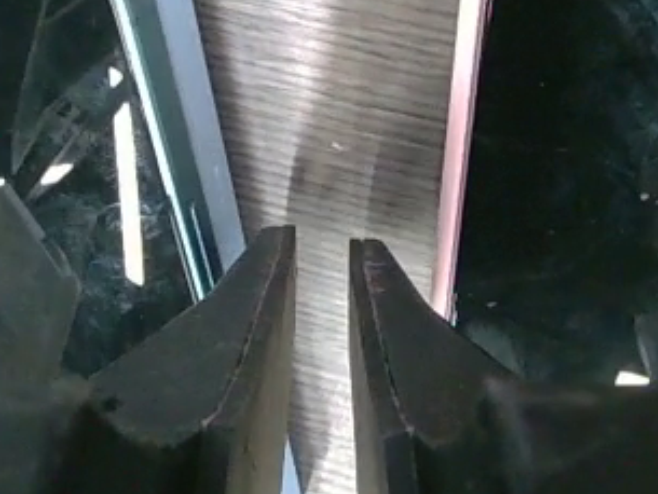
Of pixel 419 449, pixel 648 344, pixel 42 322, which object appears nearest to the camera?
pixel 419 449

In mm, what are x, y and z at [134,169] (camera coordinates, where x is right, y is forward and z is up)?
(-34, 146, 14)

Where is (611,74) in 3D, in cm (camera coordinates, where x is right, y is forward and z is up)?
(4.0, 11.6, 2.4)

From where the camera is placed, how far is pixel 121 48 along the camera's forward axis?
13.3 cm

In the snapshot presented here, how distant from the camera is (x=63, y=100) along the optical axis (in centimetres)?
14.1

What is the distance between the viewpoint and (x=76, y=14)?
0.430ft

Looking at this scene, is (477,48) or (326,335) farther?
(326,335)

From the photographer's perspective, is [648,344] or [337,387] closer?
[648,344]

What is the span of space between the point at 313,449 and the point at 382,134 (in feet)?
0.266

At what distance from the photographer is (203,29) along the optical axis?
14.1 cm

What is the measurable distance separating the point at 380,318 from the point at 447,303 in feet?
0.145

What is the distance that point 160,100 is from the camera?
0.137m

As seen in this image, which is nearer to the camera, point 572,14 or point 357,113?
point 572,14

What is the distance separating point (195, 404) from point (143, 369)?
0.012 metres

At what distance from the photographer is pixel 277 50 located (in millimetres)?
140

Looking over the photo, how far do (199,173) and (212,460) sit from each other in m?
0.091

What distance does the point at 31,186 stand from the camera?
0.505 feet

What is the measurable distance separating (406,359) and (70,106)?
3.19 inches

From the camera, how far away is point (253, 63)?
0.143 meters

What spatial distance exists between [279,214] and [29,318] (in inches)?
2.23

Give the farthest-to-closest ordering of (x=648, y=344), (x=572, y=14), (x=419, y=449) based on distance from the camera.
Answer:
(x=648, y=344) > (x=572, y=14) > (x=419, y=449)

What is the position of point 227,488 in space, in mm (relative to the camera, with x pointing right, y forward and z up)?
(-8, 69, -19)

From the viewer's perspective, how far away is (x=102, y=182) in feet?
0.490
